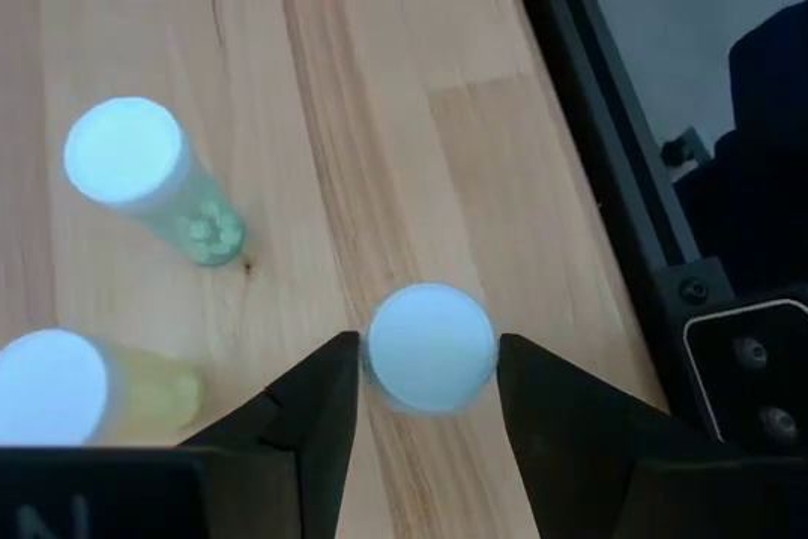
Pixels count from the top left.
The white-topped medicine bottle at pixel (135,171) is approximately 0.9 inches in width.
